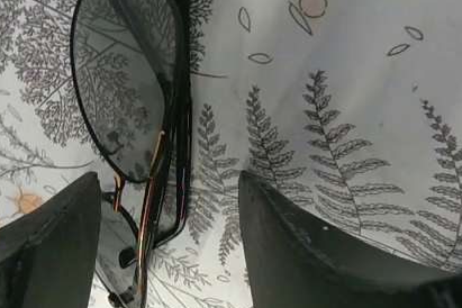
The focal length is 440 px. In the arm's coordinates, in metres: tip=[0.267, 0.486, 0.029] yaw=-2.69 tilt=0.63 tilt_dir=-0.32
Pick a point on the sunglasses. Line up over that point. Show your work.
Sunglasses: at (132, 96)
Going straight down, the gripper lands at: (183, 168)
Gap right in the image ≈ -0.020 m
Gap up in the image ≈ 0.024 m
Image right, in the arm's axes = (cos(yaw), sin(yaw)) = (cos(-2.69), sin(-2.69)) = (-0.900, -0.436)
Image up, in the arm's axes = (-sin(yaw), cos(yaw)) = (0.436, -0.900)
Move = gap right · image right + gap up · image up = -0.020 · (-0.900, -0.436) + 0.024 · (0.436, -0.900) = (0.028, -0.013) m
New position = tip + move = (0.267, 0.486) + (0.028, -0.013) = (0.295, 0.473) m
Length of the move = √(0.028² + (-0.013)²) = 0.031 m
Lined up before moving (within 0.02 m)? 0.031 ≥ 0.02, so no
